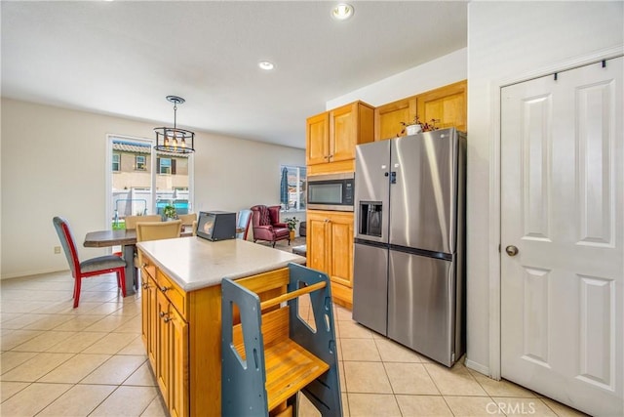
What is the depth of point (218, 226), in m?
1.952
